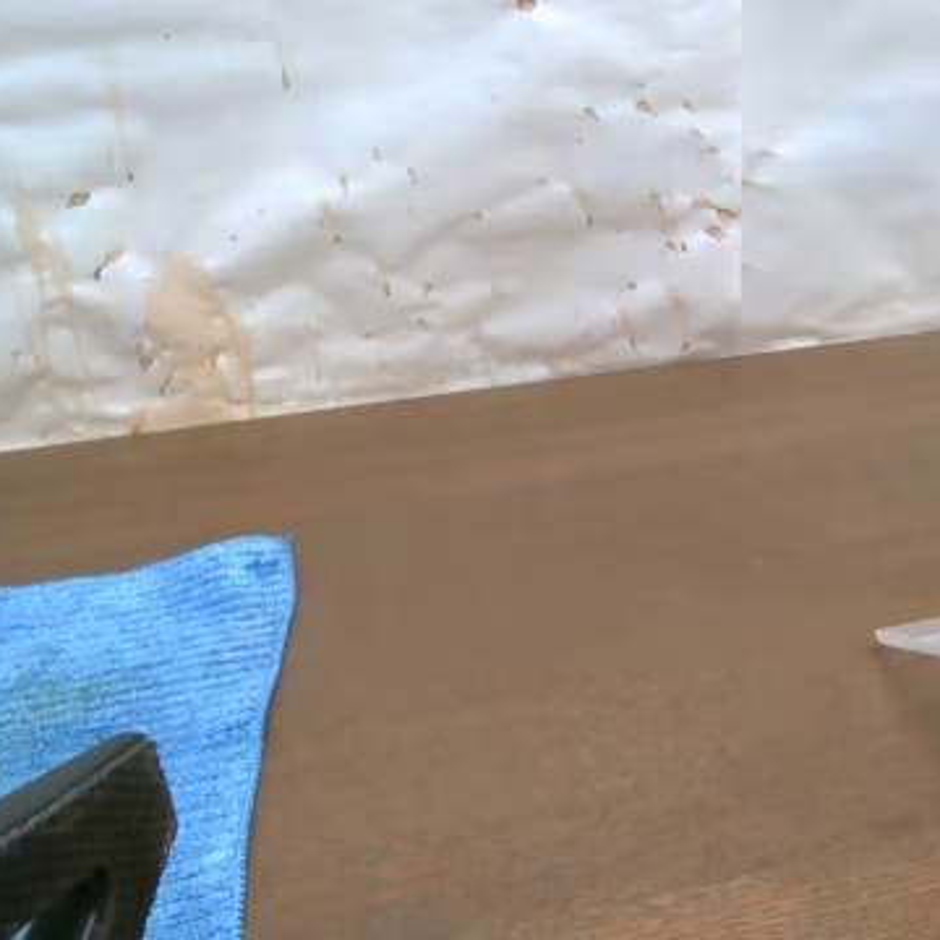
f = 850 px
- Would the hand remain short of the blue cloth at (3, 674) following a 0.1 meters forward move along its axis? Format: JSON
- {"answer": true}
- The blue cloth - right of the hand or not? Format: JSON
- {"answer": false}
